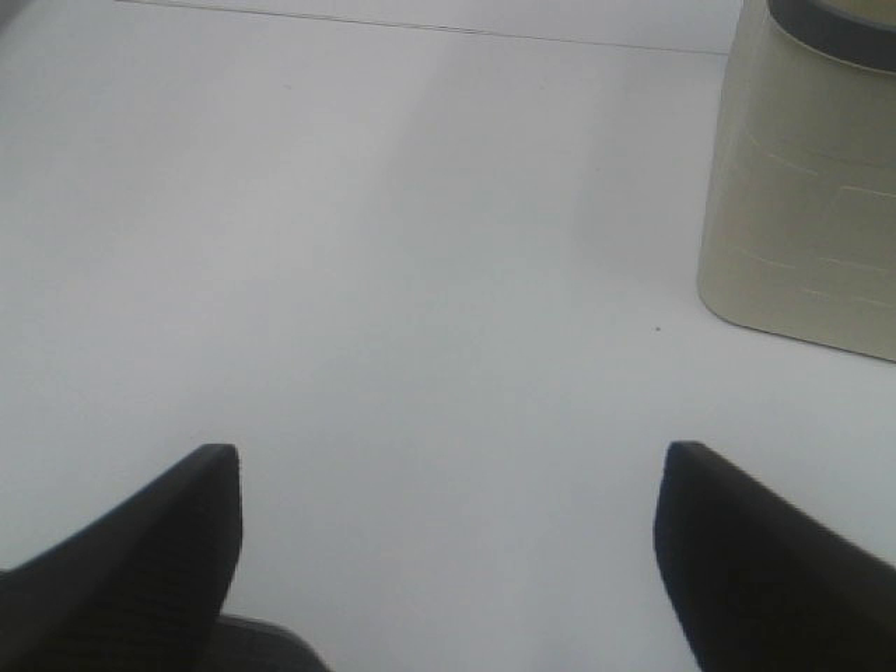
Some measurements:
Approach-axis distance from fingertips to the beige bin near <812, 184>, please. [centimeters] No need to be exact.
26
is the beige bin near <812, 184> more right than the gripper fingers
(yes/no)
Yes
